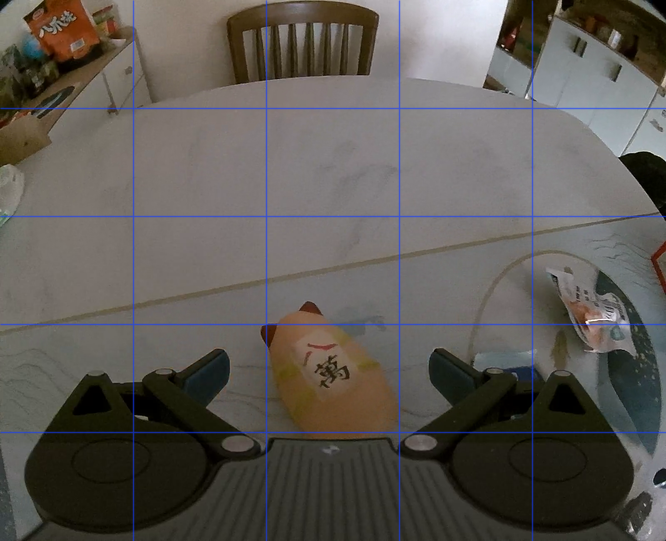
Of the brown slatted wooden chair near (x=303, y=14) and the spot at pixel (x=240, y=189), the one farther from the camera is the brown slatted wooden chair near (x=303, y=14).
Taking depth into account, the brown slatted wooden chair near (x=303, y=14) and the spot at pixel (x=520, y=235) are 90.1cm apart.
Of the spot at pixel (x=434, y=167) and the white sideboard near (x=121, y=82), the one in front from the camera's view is the spot at pixel (x=434, y=167).
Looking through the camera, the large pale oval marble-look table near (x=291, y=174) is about 25.1cm away.
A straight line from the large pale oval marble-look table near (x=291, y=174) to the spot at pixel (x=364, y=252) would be 9.7cm long.
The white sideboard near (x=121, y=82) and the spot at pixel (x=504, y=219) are 88.3cm apart.
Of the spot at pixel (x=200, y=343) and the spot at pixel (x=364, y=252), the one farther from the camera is the spot at pixel (x=364, y=252).
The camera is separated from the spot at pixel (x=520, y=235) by 23.3cm.
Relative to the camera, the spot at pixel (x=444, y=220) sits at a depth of 23.4cm.
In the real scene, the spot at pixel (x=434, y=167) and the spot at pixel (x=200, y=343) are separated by 24.5cm, point to point.
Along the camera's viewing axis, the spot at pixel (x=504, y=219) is 24.1cm out.
